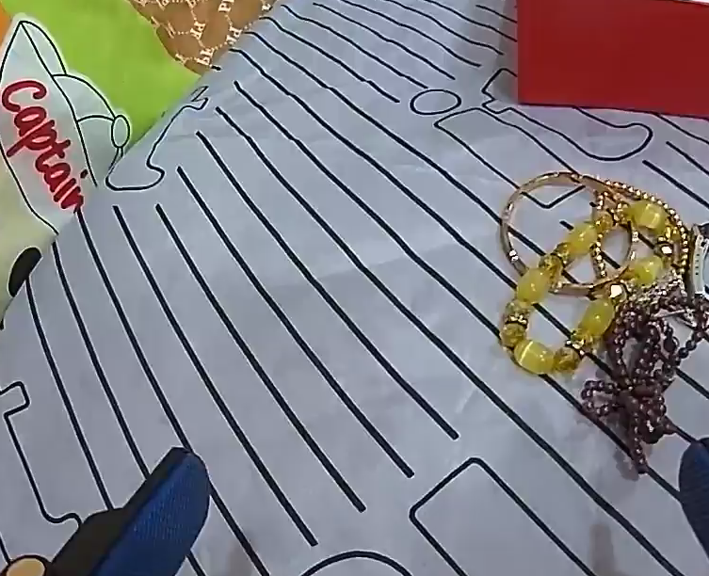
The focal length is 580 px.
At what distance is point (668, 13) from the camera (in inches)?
8.23

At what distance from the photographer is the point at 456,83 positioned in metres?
0.297

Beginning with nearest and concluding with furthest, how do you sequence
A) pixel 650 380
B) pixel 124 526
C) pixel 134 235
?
pixel 124 526 < pixel 650 380 < pixel 134 235

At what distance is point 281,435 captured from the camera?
191 mm

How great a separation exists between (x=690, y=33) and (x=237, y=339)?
0.778ft

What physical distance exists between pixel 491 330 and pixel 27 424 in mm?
187

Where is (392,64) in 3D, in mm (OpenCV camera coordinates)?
(19, -130, 319)

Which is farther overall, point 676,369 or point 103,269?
point 103,269

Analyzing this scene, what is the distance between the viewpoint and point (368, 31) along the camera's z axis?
0.348 m

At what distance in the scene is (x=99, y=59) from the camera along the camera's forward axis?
0.992ft

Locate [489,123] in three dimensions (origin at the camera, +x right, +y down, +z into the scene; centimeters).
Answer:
(6.4, -8.0, 26.8)

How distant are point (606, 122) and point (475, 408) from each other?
0.164 m

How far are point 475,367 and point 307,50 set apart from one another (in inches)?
9.61

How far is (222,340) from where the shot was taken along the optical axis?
0.219m

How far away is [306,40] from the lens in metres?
0.355

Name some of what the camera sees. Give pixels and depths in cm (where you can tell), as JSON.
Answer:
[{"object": "purple bead strand", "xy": [633, 382]}, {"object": "grey sheet", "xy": [298, 326], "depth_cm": 21.8}, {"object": "open red box", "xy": [703, 62], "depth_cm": 22.1}, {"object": "chunky yellow bead bracelet", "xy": [534, 288]}]

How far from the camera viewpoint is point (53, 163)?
0.912ft

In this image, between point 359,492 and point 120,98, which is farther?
point 120,98
